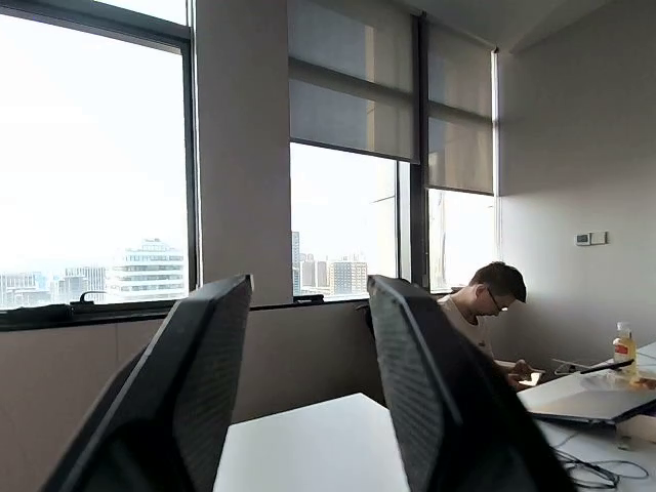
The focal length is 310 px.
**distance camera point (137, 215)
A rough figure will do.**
1.5 metres

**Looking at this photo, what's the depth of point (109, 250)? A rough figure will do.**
1.5 metres

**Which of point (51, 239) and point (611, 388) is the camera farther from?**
point (51, 239)

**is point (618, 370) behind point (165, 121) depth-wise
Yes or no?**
no

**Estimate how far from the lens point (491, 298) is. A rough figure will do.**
1.3 metres

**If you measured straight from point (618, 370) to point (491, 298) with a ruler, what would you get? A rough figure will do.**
0.4 metres

